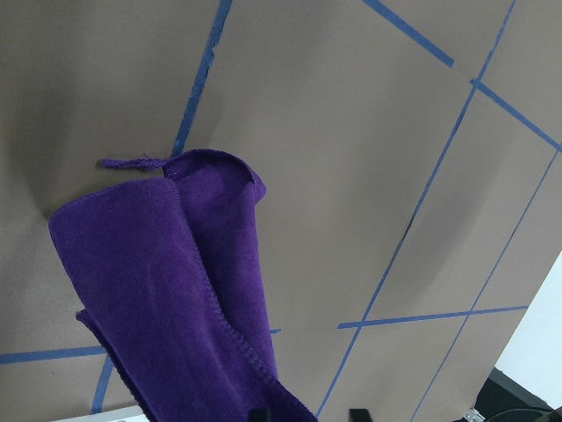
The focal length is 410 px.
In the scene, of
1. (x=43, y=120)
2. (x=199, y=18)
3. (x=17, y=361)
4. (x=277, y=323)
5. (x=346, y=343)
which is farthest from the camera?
(x=346, y=343)

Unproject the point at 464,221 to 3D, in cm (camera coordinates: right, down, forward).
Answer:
(32.7, 1.4, 72.8)

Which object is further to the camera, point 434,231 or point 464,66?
point 434,231

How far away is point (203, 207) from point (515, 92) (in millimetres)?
563

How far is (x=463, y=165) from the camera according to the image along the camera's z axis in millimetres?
644

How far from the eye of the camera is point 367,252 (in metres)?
0.590

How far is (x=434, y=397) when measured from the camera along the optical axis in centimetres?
104.6

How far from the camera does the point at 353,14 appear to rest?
40.1 centimetres

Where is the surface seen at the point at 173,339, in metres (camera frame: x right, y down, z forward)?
(-0.058, 0.067, 0.218)

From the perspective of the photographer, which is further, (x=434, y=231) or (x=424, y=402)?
(x=424, y=402)

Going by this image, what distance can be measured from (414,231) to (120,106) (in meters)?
0.483

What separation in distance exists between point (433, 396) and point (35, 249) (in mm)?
1023

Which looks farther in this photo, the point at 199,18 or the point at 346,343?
the point at 346,343

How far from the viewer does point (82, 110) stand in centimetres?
29.7

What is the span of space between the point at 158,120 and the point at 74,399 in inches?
11.19

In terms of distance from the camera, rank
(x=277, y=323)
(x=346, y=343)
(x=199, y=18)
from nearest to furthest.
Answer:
1. (x=199, y=18)
2. (x=277, y=323)
3. (x=346, y=343)

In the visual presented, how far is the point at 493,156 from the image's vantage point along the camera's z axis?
69.1 cm

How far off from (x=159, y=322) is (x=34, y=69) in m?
0.189

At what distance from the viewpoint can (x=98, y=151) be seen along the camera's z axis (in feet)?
1.036

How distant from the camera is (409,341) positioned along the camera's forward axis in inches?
31.89

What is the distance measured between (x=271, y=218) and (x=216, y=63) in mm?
176

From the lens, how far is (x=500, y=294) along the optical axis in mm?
1015

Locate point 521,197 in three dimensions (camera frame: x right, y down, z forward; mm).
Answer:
(490, -33, 833)
